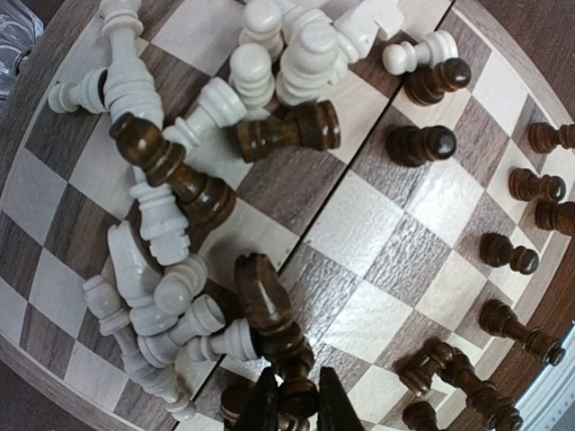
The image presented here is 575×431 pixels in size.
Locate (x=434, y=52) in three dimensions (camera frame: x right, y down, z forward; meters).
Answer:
(0.050, -0.062, 0.090)

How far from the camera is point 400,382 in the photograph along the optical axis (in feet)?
0.413

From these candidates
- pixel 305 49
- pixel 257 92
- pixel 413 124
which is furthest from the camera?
pixel 413 124

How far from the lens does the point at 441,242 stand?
4.57 inches

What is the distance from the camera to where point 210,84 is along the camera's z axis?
0.273 ft

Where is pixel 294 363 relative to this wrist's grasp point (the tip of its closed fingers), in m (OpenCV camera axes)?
(-0.002, -0.005, 0.005)

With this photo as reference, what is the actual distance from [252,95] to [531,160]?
13.5 cm

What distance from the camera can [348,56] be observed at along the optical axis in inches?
3.37

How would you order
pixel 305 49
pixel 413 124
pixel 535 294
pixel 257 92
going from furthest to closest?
pixel 535 294 → pixel 413 124 → pixel 257 92 → pixel 305 49

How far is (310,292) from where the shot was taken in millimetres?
111

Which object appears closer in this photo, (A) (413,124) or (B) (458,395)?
(A) (413,124)

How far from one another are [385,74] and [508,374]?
22.5 centimetres

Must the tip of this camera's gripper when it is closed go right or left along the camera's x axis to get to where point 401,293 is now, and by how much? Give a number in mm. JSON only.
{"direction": "right", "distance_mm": 42}

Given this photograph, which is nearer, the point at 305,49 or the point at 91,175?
the point at 305,49

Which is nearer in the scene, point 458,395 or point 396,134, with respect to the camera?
point 396,134

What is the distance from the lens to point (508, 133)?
0.113m

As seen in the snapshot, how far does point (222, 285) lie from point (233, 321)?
15 mm

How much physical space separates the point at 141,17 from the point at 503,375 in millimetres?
301

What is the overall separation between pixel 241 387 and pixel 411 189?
105 mm

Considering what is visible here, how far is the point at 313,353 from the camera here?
10.7 cm

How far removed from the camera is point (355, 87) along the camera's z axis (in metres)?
0.101

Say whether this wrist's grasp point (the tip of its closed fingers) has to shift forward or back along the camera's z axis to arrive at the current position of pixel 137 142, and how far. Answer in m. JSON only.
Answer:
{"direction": "back", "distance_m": 0.025}

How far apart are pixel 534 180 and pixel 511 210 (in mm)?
20

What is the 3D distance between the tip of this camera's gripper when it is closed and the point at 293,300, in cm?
3.0

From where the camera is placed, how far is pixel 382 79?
10.2 centimetres

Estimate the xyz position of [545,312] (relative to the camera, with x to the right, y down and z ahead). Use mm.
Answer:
(189, 67, 169)

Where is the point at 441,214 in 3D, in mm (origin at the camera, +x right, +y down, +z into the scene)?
(59, -4, 114)
